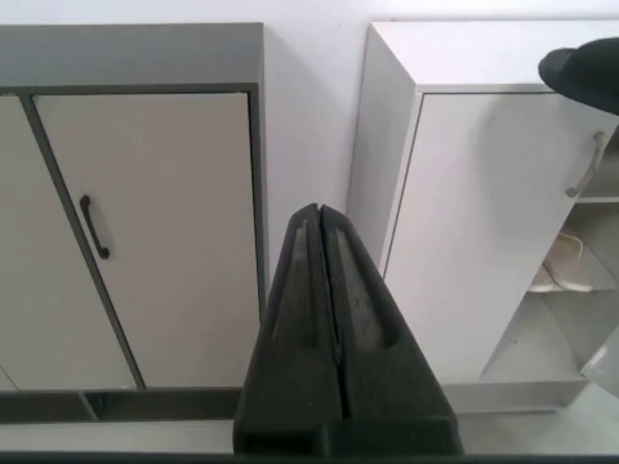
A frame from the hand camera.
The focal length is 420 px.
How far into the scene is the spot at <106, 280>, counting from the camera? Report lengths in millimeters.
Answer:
643 millimeters
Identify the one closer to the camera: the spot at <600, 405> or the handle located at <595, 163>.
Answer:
The handle located at <595, 163>
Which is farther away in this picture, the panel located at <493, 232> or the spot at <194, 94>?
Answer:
The panel located at <493, 232>
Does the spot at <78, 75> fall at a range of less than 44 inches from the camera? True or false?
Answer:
True
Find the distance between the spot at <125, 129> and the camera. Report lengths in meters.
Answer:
0.495 meters
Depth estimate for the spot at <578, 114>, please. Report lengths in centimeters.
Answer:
53.1 centimeters
